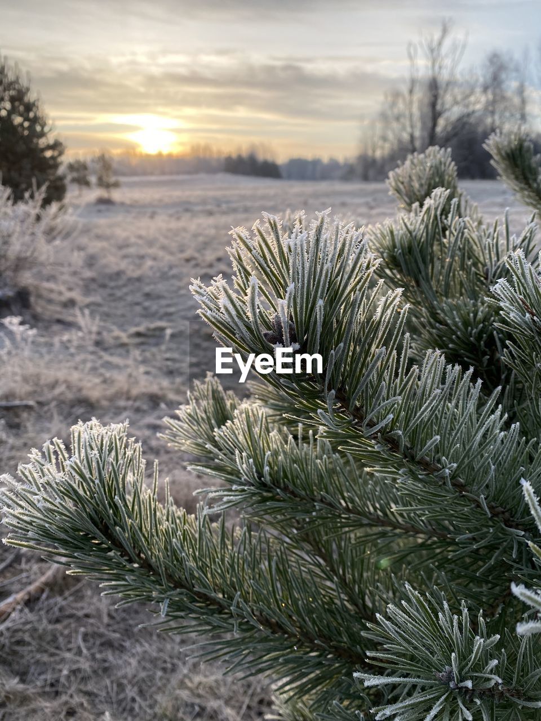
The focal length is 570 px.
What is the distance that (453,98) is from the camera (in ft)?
64.0

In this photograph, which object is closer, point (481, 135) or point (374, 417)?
point (374, 417)

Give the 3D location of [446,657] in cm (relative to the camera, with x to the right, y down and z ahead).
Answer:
(18, 31, 59)

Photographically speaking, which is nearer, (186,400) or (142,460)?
(142,460)

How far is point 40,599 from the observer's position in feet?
9.05

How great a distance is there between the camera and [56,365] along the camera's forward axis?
579 centimetres

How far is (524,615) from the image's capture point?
503 mm

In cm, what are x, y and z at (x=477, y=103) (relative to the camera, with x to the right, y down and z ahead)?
(725, -898, 1991)

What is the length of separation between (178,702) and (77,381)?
348 cm

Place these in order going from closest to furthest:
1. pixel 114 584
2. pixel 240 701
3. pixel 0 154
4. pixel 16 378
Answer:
pixel 114 584 < pixel 240 701 < pixel 16 378 < pixel 0 154

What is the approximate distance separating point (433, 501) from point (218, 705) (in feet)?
6.75

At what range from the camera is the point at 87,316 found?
22.5 feet

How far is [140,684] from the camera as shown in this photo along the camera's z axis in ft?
7.98

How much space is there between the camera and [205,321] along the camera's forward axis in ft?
1.81

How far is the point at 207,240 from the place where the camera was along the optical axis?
14.2 m

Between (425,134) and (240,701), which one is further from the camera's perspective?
(425,134)

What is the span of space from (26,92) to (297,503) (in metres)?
13.5

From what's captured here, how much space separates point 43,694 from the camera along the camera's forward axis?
90.1 inches

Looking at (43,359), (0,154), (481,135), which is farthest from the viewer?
(481,135)

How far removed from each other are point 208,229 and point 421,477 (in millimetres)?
15918

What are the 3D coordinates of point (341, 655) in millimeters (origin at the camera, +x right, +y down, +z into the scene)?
(120, 497, 958)

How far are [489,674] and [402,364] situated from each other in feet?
1.06

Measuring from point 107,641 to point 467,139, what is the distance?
83.6ft
